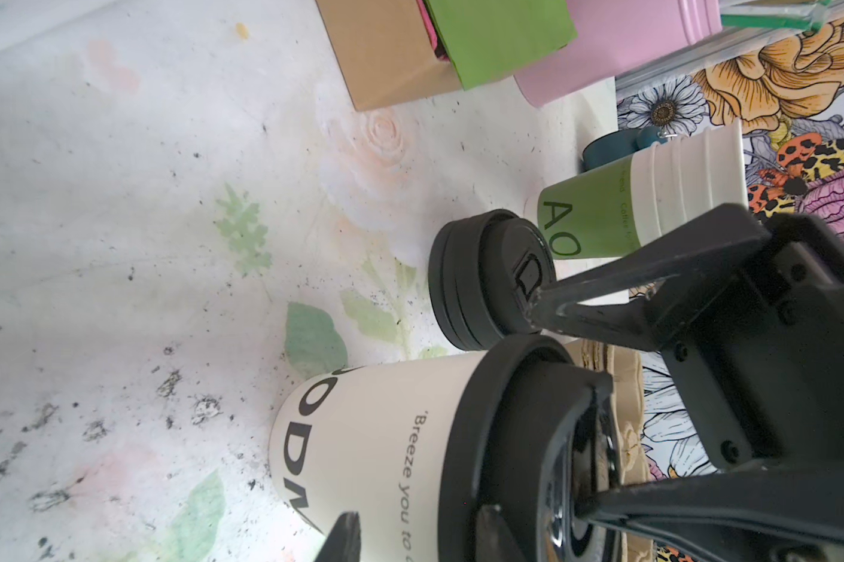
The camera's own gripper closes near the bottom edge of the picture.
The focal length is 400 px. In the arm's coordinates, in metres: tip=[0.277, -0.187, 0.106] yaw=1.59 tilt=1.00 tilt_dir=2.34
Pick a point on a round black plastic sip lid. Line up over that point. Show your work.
Round black plastic sip lid: pixel (490, 261)
Going straight down, the gripper lands at: (223, 470)
Gap right in the picture ≈ 0.134 m
Gap up in the picture ≈ 0.096 m
Picture right, in the arm's axes = (cos(yaw), sin(yaw)) = (cos(1.59), sin(1.59)) = (-0.019, 1.000)
Picture up, in the arm's axes = (-sin(yaw), cos(yaw)) = (-1.000, -0.019)
Move = gap right * picture right + gap up * picture up = 0.134 * (-0.019, 1.000) + 0.096 * (-1.000, -0.019) = (-0.099, 0.132) m
Goal = tip + move = (0.277, -0.187) + (-0.099, 0.132) = (0.178, -0.055) m
Length of the move = sqrt((-0.099)^2 + 0.132^2) = 0.165 m
Already lined up (within 0.02 m)? 0.165 >= 0.02, so no
